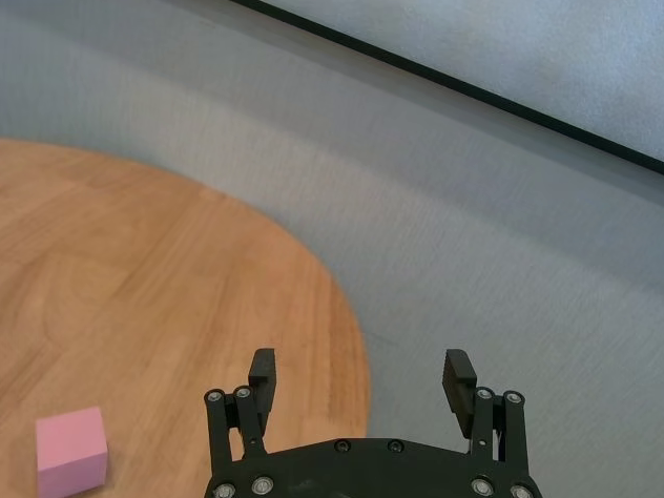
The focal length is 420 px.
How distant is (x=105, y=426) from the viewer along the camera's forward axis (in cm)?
25.4

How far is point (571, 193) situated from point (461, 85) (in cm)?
18.3

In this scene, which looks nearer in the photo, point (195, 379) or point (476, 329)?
point (195, 379)

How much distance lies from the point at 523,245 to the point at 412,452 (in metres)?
0.468

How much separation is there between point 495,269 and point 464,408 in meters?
0.433

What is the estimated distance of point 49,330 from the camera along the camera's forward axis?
0.301 meters

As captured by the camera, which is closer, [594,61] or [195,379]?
[195,379]

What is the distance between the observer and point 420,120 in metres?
0.489

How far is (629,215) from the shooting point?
0.469 m

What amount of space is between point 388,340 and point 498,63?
15.50 inches

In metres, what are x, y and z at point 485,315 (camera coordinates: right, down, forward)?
(0.211, 0.091, 0.566)

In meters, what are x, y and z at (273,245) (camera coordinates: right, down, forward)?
(-0.072, -0.005, 0.518)

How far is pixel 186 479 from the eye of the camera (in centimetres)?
24.3

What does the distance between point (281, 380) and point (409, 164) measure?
309 millimetres

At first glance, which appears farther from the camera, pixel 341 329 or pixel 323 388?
pixel 341 329

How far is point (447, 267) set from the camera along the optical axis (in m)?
0.553

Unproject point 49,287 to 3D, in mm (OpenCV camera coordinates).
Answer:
(-231, 31, 337)

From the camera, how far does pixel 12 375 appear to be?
0.861 ft

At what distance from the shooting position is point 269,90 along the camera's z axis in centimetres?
52.3

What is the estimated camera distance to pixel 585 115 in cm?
42.4

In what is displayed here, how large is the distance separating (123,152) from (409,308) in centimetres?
48.0

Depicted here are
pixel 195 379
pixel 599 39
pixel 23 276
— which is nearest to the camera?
pixel 195 379

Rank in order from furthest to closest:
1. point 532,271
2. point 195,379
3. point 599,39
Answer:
point 532,271 → point 599,39 → point 195,379
